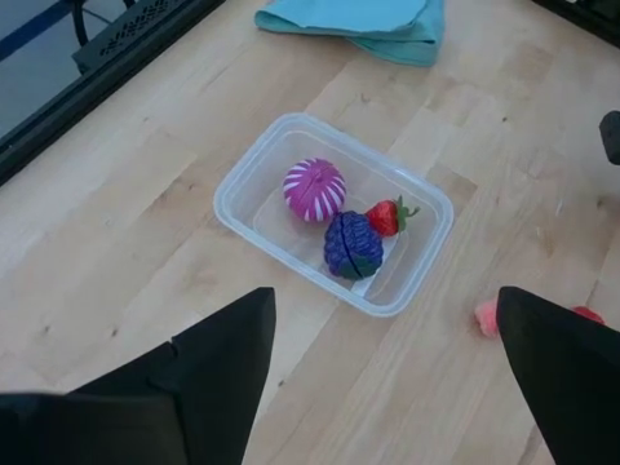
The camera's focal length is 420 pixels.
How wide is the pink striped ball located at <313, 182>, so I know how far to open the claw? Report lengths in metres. 0.053
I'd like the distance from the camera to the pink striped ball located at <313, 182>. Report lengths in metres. 0.351
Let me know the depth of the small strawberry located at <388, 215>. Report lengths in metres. 0.362
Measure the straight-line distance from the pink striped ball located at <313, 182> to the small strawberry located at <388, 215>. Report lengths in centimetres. 7.0
